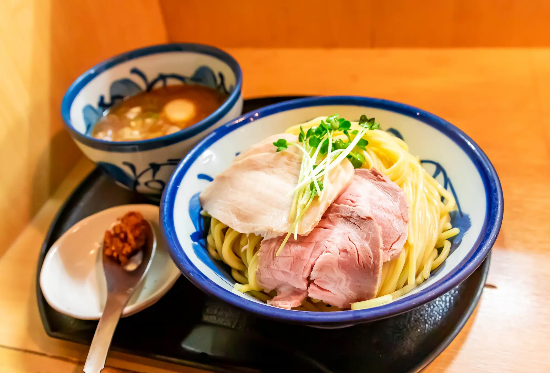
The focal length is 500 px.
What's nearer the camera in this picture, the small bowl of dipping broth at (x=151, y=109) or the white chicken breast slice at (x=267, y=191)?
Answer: I'd say the white chicken breast slice.
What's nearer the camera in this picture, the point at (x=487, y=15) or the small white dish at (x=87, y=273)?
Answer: I'd say the small white dish at (x=87, y=273).
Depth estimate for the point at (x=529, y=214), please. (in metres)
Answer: Looks like 0.351 metres.
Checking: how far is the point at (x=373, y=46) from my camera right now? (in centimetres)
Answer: About 54.8 centimetres from the camera.
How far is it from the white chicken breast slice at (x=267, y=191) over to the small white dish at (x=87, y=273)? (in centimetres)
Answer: Around 14.3 centimetres, point to point.
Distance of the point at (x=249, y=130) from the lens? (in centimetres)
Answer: The point at (x=249, y=130) sits about 35.5 centimetres away.
